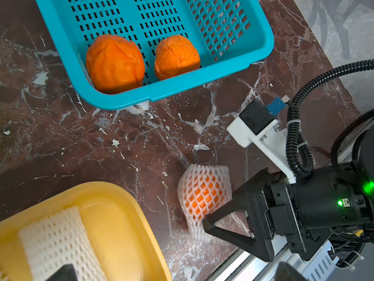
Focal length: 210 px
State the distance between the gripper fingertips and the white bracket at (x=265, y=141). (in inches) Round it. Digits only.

7

